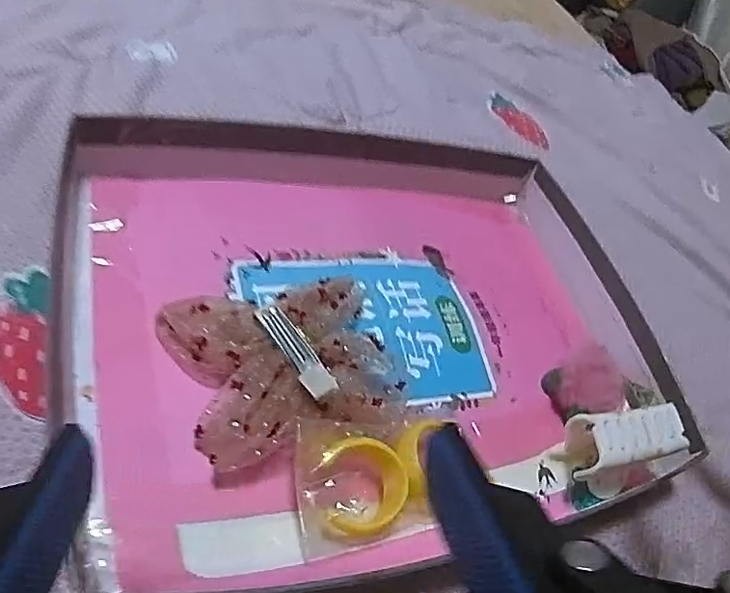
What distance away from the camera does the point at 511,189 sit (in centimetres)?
40.6

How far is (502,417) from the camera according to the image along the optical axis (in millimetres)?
286

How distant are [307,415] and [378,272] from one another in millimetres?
114

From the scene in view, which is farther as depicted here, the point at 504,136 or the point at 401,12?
the point at 401,12

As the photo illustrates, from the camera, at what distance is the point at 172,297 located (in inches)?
10.14

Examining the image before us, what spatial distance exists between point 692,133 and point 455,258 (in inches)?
22.24

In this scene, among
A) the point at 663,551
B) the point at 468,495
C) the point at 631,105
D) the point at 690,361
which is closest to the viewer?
the point at 468,495

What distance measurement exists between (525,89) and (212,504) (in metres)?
0.49

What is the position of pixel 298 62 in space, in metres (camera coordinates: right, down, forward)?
(-0.046, -0.176, 0.422)

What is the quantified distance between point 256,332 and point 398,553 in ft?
0.34

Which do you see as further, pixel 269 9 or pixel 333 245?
pixel 269 9

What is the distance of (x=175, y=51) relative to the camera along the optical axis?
0.37 meters

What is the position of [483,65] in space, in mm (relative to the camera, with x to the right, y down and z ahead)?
(124, -226, 552)

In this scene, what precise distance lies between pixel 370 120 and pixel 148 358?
24.8 cm

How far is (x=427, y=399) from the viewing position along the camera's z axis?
0.28 metres

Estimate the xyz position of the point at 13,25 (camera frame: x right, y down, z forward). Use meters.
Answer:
(-0.237, -0.192, 0.330)

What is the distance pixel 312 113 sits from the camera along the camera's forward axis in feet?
1.26

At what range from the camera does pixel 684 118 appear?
28.74 inches

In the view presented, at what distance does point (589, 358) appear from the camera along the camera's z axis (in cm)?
29.3

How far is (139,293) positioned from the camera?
25.2 cm

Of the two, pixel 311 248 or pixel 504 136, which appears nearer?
pixel 311 248

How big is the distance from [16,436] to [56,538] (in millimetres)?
135

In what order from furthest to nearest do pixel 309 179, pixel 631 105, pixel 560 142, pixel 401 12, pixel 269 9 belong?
pixel 631 105, pixel 401 12, pixel 560 142, pixel 269 9, pixel 309 179
